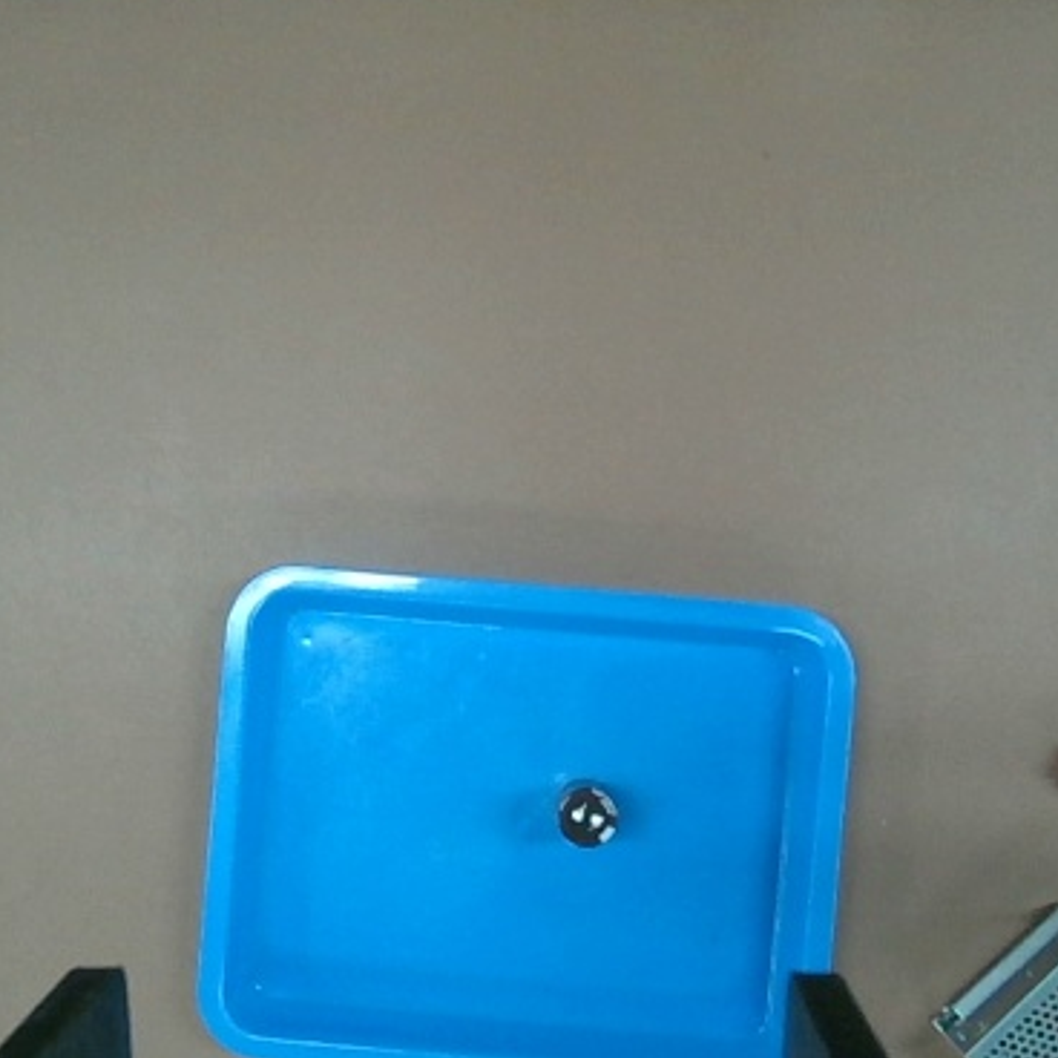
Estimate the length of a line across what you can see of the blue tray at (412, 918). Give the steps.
True size ~ 33.4 cm
Opposite edges: (214, 807), (839, 861)
Size in the image = sqrt((839 - 214)**2 + (861 - 807)**2) = 627 px
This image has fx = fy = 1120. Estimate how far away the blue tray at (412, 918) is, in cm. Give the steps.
Depth = focal length * true size / size in the image = 1120 * 33.4 / 627 = 59.7 cm
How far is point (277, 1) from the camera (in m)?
0.624
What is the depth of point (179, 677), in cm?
62.0
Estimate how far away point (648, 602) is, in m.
0.588
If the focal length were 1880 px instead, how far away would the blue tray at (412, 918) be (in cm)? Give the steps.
Depth = focal length * true size / size in the image = 1880 * 33.4 / 627 = 100.1 cm
